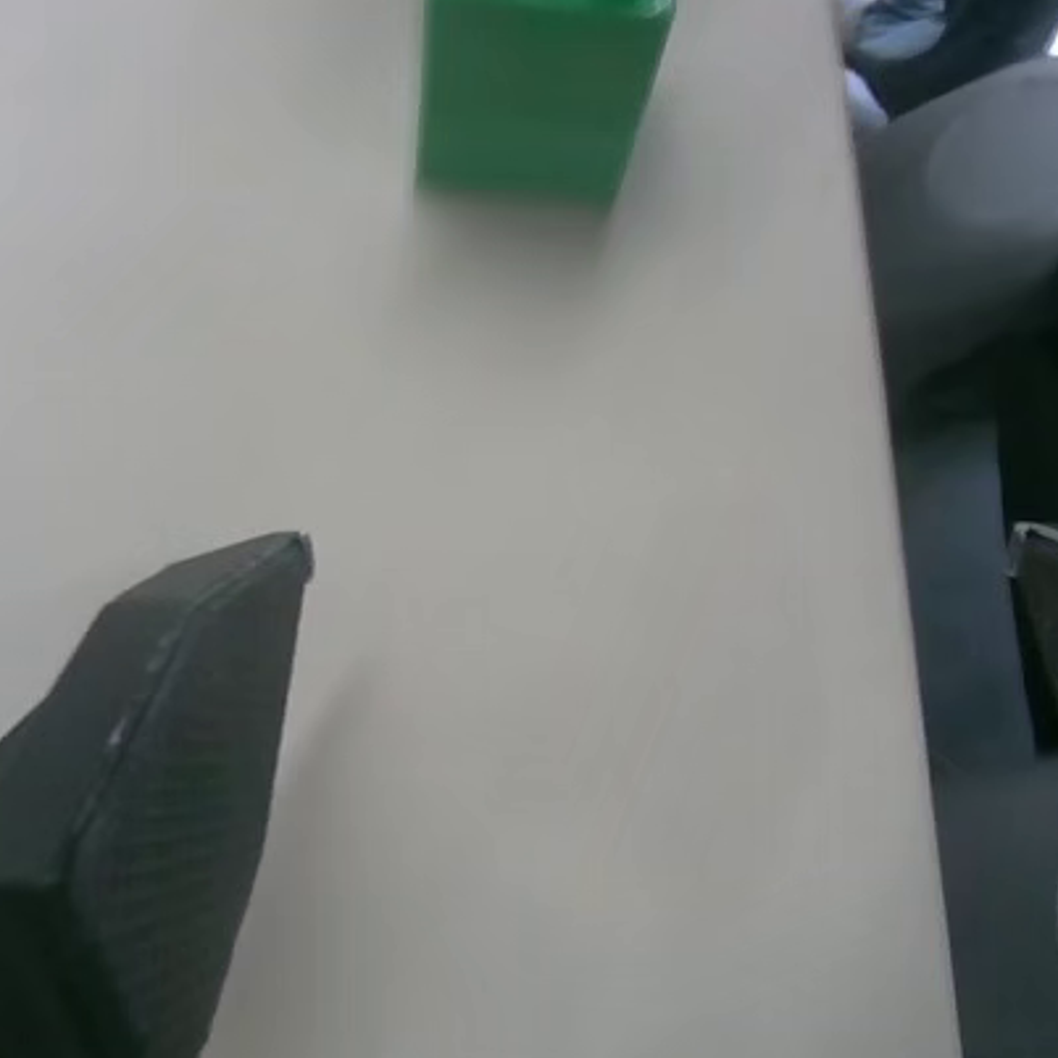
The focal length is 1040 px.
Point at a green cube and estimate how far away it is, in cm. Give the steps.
Location: (548, 14)
Edge pixels: (423, 20), (668, 33)
Size in pixels = √((668 - 423)² + (33 - 20)²) = 245 px
Real size ≈ 3.0 cm
Distance from the camera = focal length · real size / size in pixels = 1040 · 3.0 / 245 = 12.7 cm
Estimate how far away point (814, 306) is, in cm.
15.1
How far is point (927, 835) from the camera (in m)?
0.124
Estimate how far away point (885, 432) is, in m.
0.145
